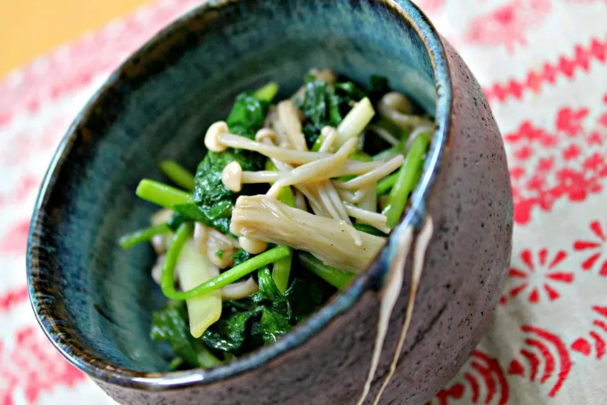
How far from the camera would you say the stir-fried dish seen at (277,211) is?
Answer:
Depth: 18.1 cm.
